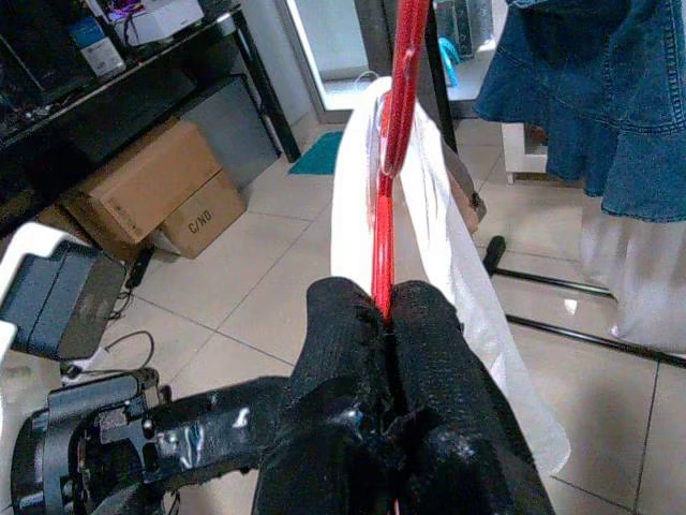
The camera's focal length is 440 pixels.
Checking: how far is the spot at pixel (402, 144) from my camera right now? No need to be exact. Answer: About 10cm.
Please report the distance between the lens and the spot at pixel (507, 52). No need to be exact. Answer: About 75cm.
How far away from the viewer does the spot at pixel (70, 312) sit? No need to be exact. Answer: About 15cm.
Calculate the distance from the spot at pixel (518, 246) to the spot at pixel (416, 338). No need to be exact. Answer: About 121cm.
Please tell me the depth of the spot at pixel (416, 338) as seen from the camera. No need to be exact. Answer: About 7cm.
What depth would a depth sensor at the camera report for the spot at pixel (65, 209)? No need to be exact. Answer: About 159cm.
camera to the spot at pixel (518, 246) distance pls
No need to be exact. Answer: About 119cm.
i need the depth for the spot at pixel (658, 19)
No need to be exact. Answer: About 46cm.
